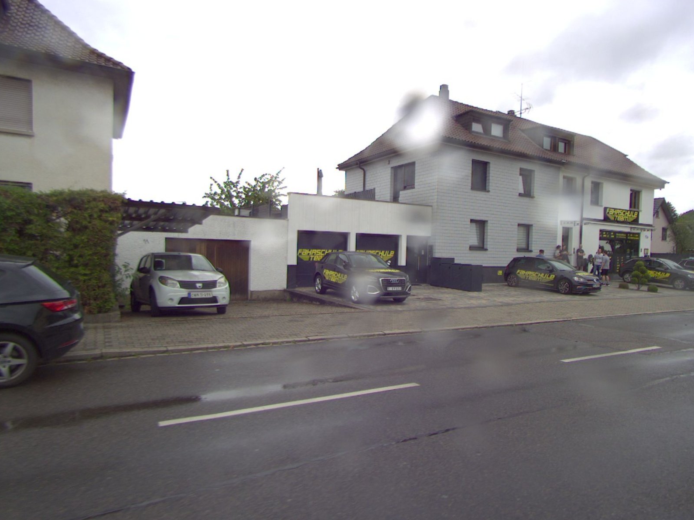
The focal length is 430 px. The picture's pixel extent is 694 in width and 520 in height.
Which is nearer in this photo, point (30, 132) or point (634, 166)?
point (30, 132)

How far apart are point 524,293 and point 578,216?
40.3ft

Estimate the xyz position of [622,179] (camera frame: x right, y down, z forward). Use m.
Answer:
(17.92, -5.05, 27.79)

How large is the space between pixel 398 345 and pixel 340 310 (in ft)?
31.6

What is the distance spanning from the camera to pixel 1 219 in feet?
24.4

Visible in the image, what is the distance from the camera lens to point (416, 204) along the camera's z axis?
65.1 ft

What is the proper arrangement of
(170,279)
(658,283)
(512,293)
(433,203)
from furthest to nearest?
(658,283)
(433,203)
(512,293)
(170,279)

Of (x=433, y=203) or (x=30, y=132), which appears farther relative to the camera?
(x=433, y=203)

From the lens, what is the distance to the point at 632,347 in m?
7.73

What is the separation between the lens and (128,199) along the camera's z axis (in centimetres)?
872

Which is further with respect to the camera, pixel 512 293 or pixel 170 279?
pixel 512 293

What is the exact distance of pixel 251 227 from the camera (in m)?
16.0

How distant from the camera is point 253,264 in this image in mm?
16135

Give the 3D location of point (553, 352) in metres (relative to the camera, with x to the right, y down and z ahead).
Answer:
(3.46, 1.49, 7.17)

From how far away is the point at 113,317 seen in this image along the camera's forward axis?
843 centimetres

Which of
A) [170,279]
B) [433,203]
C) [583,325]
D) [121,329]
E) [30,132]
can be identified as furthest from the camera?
[433,203]

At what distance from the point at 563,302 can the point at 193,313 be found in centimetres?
1142

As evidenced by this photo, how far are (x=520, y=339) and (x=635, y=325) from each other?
4.20m

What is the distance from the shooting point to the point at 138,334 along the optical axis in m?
7.29

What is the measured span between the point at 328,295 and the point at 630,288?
49.8 ft

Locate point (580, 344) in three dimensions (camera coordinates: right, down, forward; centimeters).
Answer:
(437, 152, 798)

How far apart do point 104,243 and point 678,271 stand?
88.6ft

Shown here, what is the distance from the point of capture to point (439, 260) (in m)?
19.3
